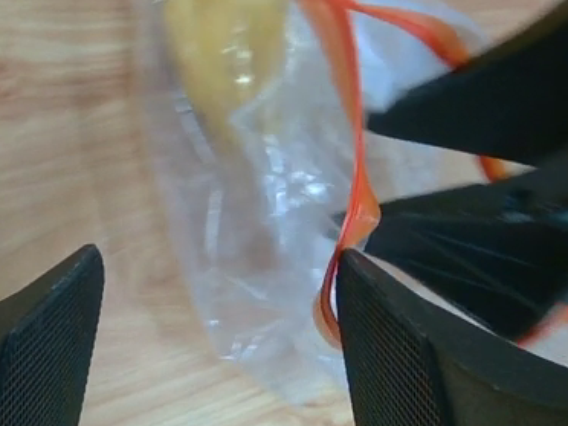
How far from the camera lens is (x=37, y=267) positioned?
9.55 inches

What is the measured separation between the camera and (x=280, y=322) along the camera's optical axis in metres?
0.301

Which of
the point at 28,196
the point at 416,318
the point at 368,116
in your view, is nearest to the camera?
the point at 416,318

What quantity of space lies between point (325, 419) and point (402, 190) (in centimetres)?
13.2

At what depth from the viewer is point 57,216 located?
9.76 inches

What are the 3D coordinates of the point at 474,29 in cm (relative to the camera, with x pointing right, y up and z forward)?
(12.1, 11.8, 39.0)

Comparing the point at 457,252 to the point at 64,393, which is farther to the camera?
the point at 457,252

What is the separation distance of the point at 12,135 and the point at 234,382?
15.2cm

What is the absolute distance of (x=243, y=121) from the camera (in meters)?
0.290

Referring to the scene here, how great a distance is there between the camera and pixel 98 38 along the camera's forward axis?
26.2 cm

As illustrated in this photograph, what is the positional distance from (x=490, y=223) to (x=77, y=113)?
175 millimetres

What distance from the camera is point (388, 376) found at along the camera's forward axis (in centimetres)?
10.9

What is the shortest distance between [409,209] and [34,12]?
0.179 metres

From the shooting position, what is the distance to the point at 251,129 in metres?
0.292

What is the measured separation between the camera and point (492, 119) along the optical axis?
0.249 m

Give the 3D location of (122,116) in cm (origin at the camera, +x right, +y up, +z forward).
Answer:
(-7.4, 4.4, 26.6)

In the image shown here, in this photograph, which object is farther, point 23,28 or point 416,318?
point 23,28

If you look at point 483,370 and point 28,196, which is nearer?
point 483,370

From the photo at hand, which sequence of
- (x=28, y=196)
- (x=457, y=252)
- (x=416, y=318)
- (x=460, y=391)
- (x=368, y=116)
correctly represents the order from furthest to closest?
(x=368, y=116)
(x=28, y=196)
(x=457, y=252)
(x=416, y=318)
(x=460, y=391)

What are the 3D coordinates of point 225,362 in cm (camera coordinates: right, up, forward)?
(-2.8, -7.1, 28.5)

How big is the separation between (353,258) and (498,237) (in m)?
0.073

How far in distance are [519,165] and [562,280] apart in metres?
0.098

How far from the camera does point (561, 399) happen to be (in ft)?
0.238
